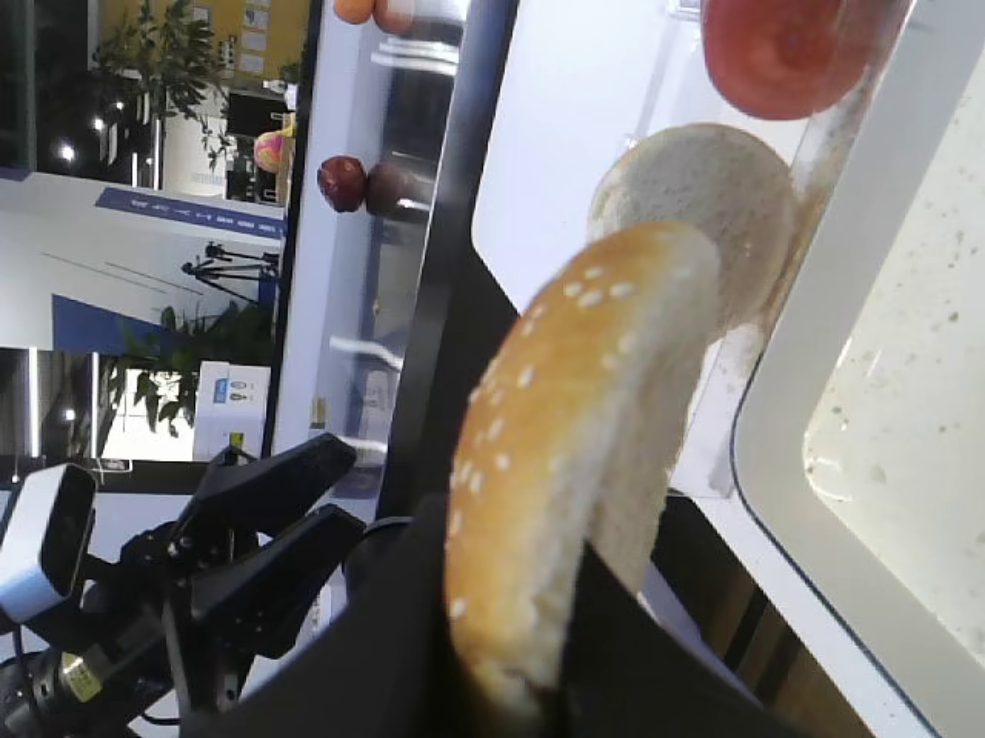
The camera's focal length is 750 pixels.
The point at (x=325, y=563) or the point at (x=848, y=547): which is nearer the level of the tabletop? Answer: point at (x=848, y=547)
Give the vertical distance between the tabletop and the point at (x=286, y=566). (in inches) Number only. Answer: 6.5
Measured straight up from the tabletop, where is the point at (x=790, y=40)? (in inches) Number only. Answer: 1.0
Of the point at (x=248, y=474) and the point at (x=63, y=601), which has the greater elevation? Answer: point at (x=63, y=601)
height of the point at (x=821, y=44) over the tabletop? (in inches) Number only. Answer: 0.7
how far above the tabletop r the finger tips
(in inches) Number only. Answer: 6.2
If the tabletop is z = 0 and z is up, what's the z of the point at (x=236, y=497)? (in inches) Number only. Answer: 7.3
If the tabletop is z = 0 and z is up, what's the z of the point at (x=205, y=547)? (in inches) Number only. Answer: 7.8
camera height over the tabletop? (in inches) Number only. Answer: 7.9
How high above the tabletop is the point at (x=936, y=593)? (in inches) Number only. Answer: 0.0
